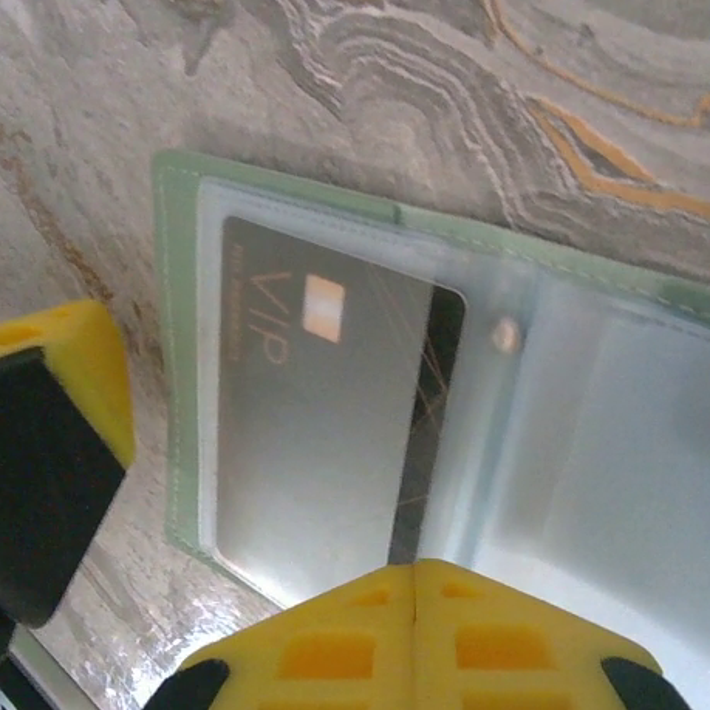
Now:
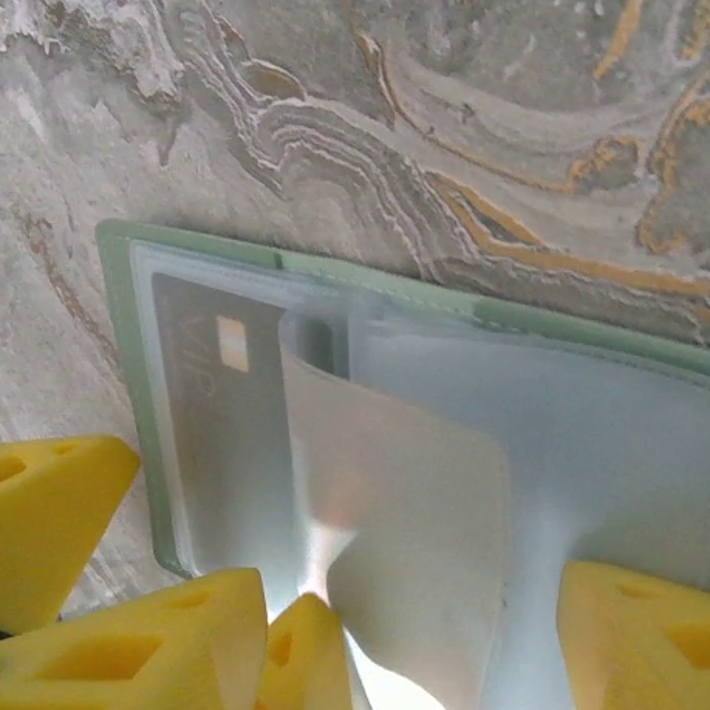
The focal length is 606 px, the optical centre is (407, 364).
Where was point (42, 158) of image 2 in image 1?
[26, 60]
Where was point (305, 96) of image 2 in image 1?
[385, 5]
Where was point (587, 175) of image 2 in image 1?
out of view
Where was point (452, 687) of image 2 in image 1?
hidden
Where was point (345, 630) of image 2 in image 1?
hidden
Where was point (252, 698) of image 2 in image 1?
moved
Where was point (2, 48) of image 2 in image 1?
out of view
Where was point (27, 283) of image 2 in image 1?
out of view
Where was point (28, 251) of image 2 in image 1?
out of view
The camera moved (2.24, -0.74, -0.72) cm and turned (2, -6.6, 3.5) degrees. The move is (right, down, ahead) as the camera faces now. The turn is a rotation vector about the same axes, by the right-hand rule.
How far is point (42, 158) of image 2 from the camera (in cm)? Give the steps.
In image 1: (26, 60)
Lens distortion: small
Corrected for the turn = (26, 60) rotated by (-2, 6.6, -3.5) degrees = (107, 124)
Parallax in x = 107 - 42 = 65 px
Pixels from centre = 107 - 407 = -300 px
Depth = (focal length · move right - pixels from centre · move ahead) / parallax = (606 · 2.24 - (-300) · (-0.72)) / 65 = (1357.44 - 216) / 65 = 1141.44 / 65 = 17.6 cm
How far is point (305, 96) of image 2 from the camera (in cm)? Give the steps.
In image 1: (385, 5)
Lens distortion: small
Corrected for the turn = (385, 5) rotated by (-2, 6.6, -3.5) degrees = (434, 33)
Parallax in x = 434 - 305 = 129 px
Pixels from centre = 434 - 407 = 27 px
Depth = (focal length · move right - pixels from centre · move ahead) / parallax = (606 · 2.24 - 27 · (-0.72)) / 129 = (1357.44 - (-19.44)) / 129 = 1376.88 / 129 = 10.7 cm
